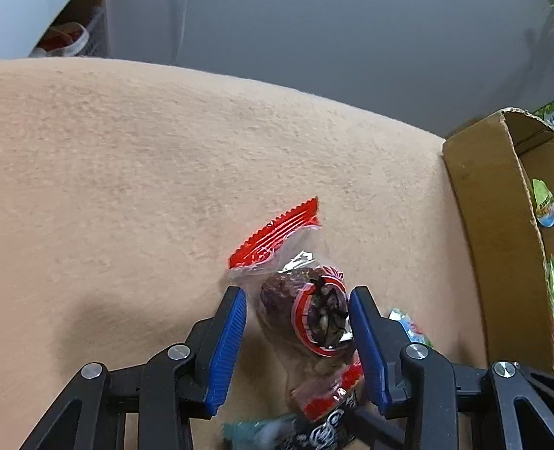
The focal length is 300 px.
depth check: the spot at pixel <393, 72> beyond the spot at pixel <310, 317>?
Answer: yes
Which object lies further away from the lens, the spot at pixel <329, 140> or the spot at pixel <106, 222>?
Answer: spot at pixel <329, 140>
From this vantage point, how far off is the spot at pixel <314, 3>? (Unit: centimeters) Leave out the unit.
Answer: 44.4
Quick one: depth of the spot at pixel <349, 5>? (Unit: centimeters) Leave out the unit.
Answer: 44.0
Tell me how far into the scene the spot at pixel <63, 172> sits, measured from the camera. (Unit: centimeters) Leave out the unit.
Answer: 11.4
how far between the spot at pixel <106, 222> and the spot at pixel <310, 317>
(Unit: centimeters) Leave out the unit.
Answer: 9.5
